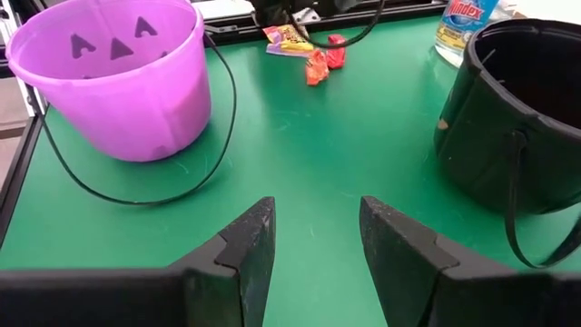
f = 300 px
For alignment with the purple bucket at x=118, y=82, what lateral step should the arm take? My estimate is 14.9 centimeters left.
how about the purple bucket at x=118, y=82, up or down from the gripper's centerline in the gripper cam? I'd say up.
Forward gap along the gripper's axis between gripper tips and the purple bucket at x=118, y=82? Around 14.7 centimeters to go.
